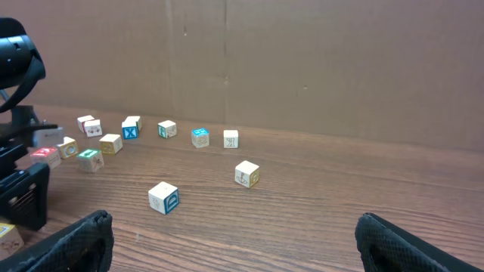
What is the forward (approach-axis) distance from the jaw tips to the pale cube located at [163, 196]? Roughly is fine.
200 mm
For the next grasp on the pale cube located at [163, 196], shift left or shift right?
left
